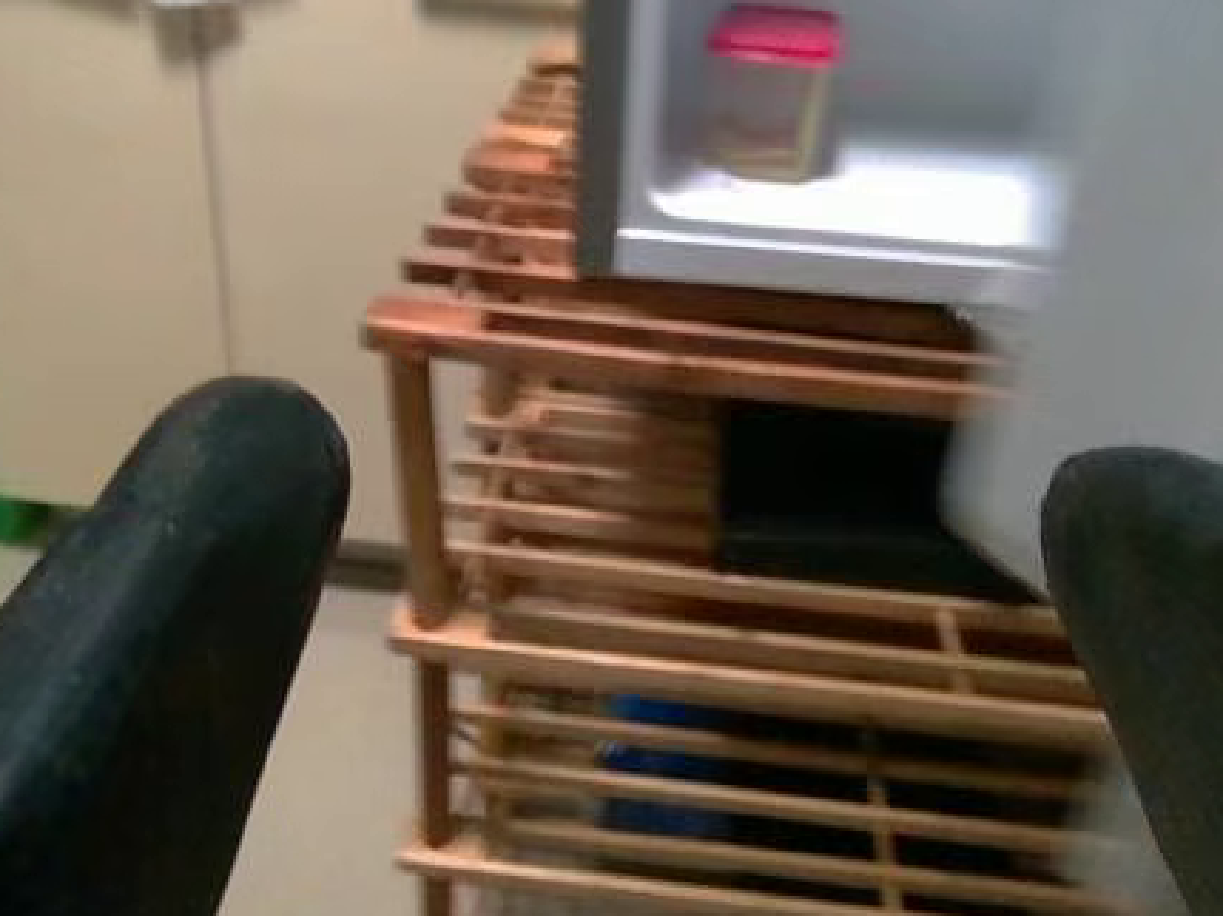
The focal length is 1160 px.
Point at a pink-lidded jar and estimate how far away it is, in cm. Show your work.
Pixel: (772, 92)
Edges: (710, 87), (832, 98)
Span in the image = √((832 − 710)² + (98 − 87)²) = 122 px
Real span ≈ 6.0 cm
Depth = focal length × real span / span in the image = 1160 × 6.0 / 122 = 57.0 cm
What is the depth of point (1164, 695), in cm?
8.7
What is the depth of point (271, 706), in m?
0.087
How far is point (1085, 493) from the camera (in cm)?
9.9
